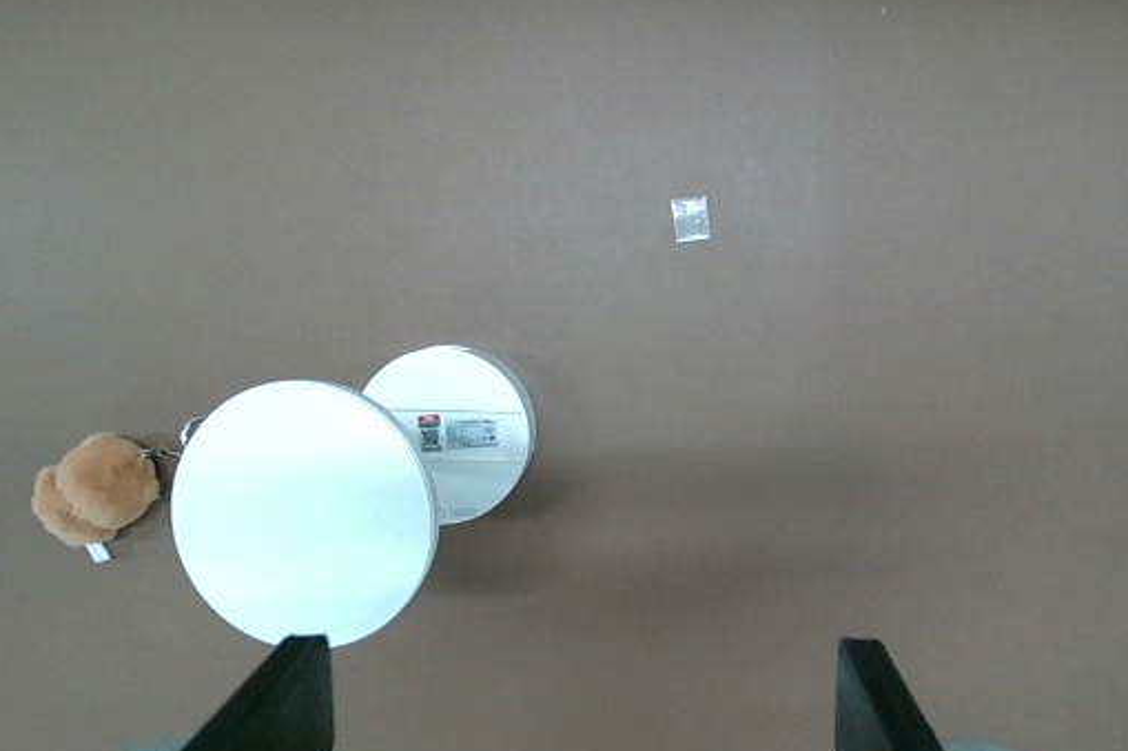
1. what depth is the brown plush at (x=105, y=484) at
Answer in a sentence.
It's about 56.0cm away.
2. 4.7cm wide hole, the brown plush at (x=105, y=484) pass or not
No
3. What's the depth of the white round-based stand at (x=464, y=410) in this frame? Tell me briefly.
Close to 57.0cm.
